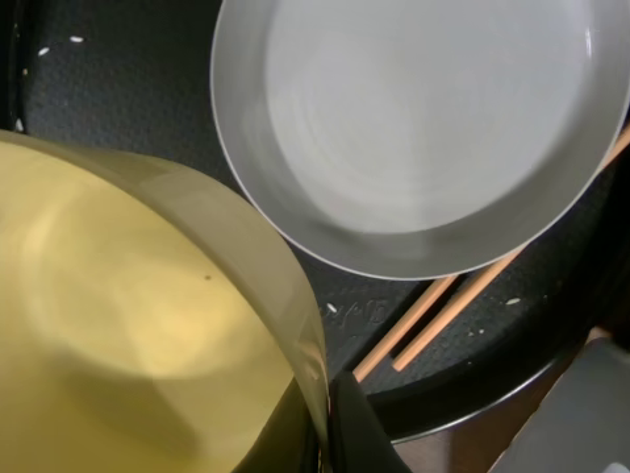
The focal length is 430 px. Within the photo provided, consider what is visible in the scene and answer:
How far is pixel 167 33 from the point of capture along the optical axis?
22.5 centimetres

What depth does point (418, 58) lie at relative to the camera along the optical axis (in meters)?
0.21

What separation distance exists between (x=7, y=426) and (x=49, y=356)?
0.068ft

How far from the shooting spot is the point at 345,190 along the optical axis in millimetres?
227

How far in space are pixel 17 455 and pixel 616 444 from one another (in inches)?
9.21

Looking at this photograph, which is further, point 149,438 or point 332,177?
point 332,177

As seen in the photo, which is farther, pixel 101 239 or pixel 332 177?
pixel 332 177

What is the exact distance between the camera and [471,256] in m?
0.21

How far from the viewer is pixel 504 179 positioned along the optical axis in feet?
0.69

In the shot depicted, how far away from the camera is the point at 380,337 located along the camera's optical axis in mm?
248

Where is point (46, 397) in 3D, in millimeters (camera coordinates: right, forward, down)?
(-82, 129, 49)

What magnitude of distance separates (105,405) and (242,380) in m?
0.04

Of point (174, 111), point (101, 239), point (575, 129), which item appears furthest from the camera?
point (174, 111)

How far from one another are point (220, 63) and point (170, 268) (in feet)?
0.40

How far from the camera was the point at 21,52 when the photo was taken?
23.9 centimetres

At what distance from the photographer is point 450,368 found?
0.25 metres

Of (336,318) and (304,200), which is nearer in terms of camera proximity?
(304,200)

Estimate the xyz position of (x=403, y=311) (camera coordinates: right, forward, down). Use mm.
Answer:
(50, 242, 43)

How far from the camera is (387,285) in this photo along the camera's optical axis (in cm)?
24.0

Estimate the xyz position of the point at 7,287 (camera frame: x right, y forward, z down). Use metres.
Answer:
(-0.089, 0.123, 0.015)

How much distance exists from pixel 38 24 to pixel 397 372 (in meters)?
0.28

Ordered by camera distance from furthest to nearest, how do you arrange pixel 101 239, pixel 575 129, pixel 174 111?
pixel 174 111
pixel 575 129
pixel 101 239

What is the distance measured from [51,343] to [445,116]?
19.1 centimetres
